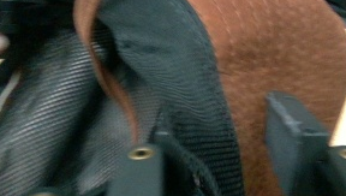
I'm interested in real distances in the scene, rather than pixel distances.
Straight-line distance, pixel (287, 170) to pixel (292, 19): 5.5 centimetres.
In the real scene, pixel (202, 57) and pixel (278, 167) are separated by 4.5 centimetres, point to point.
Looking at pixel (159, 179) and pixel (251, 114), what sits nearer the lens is pixel (159, 179).
